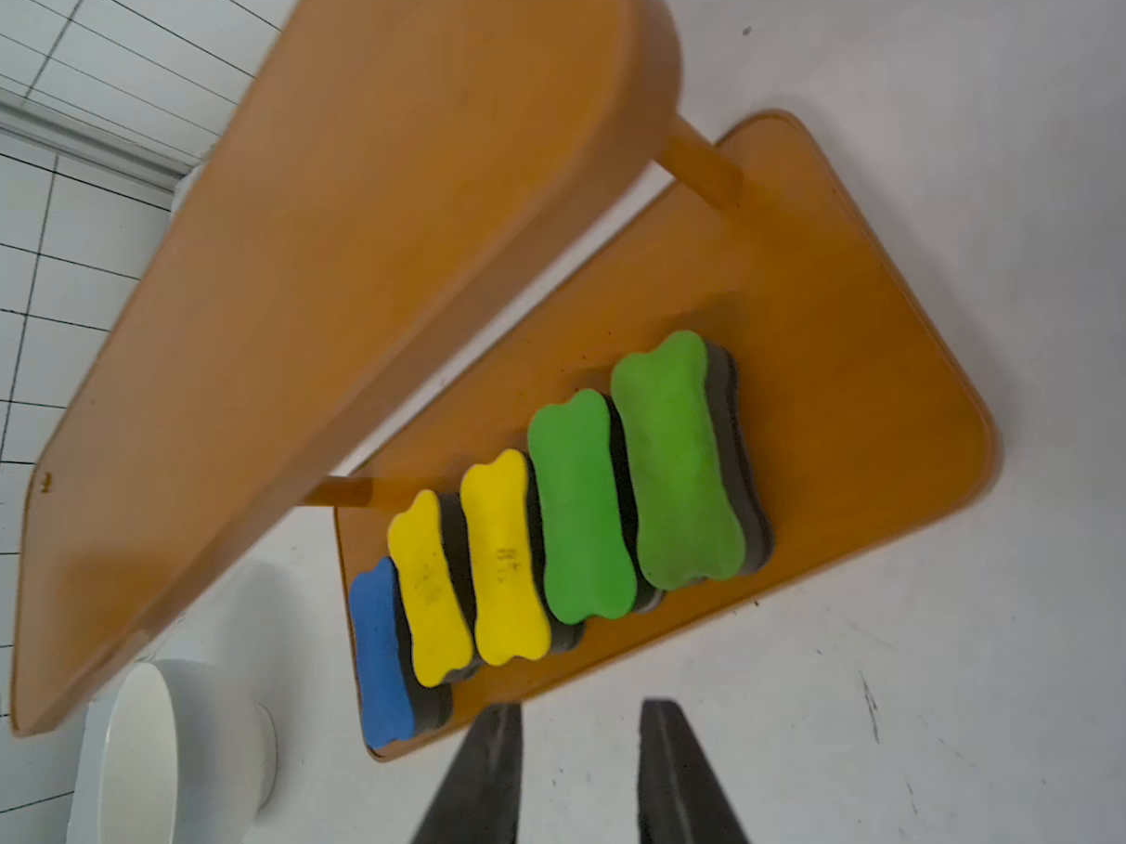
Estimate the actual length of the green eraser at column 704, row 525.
about 6.9 centimeters

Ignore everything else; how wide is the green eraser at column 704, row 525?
about 3.6 centimeters

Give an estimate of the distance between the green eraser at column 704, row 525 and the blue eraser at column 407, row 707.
about 15.8 centimeters

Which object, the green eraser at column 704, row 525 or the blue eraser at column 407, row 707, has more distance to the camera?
the blue eraser

